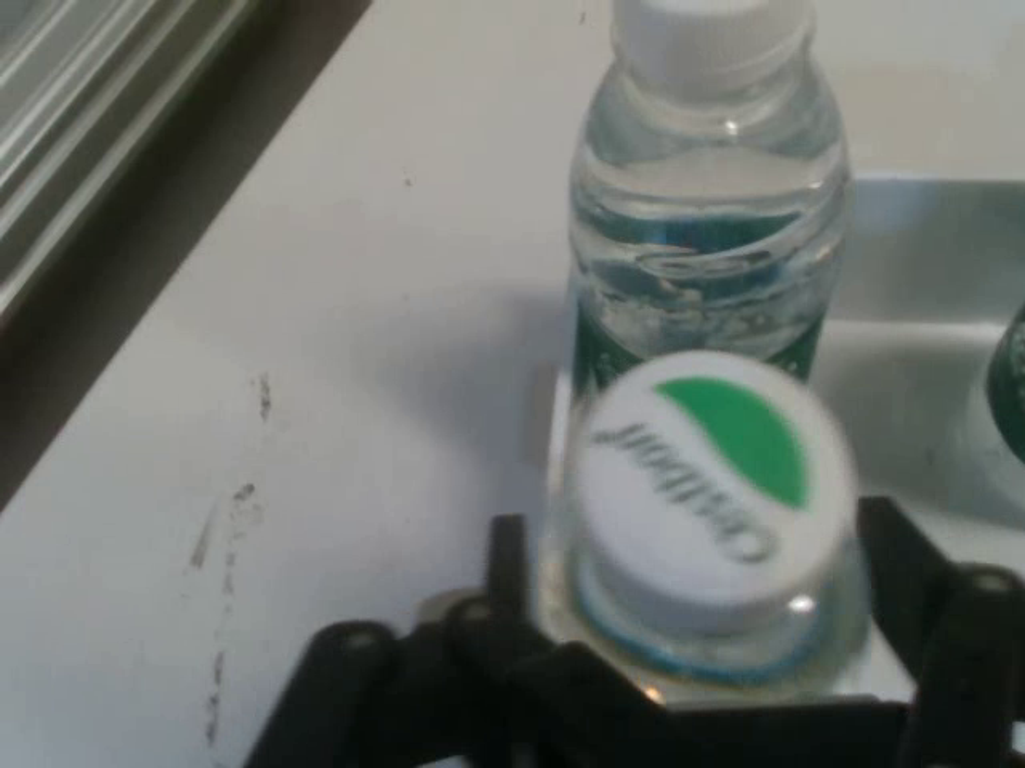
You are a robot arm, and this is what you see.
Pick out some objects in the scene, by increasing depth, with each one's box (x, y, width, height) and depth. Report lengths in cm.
1. white tray: [548, 178, 477, 521], 29.9 cm
2. white tray: [0, 0, 267, 330], 48.4 cm

